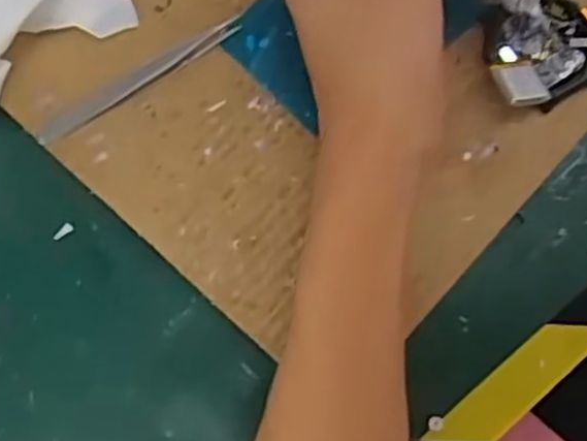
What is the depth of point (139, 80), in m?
0.363
